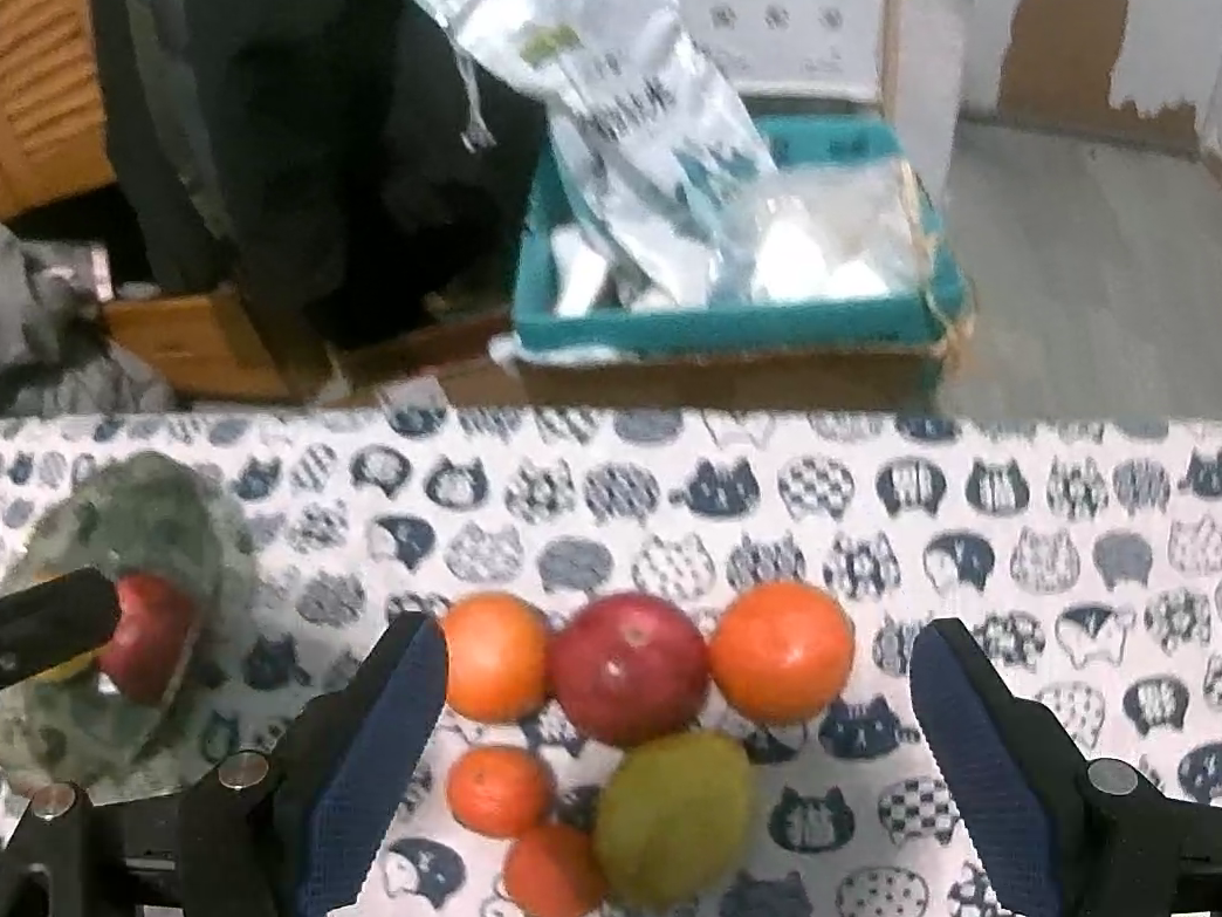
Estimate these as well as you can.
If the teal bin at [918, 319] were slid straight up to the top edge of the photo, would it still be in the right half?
Yes
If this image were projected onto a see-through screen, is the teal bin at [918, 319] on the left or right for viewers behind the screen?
Left
